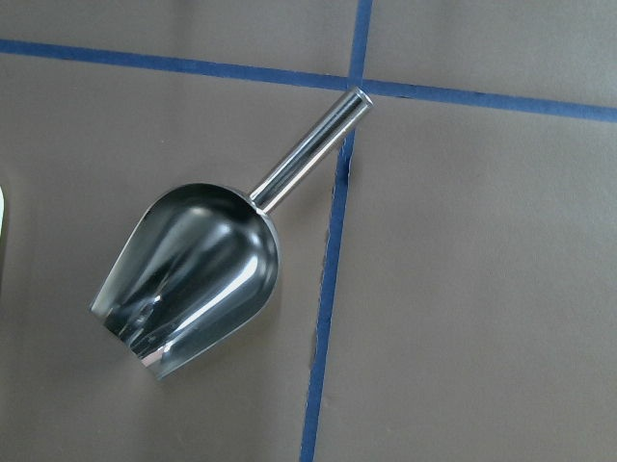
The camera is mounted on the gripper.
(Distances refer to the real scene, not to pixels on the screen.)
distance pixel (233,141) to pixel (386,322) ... 17.2 centimeters
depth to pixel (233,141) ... 32.4 centimeters
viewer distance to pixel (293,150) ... 27.5 centimeters
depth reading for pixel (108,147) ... 32.7 centimeters
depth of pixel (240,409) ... 32.5 centimeters
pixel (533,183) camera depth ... 31.8 centimeters
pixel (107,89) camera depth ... 32.6 centimeters
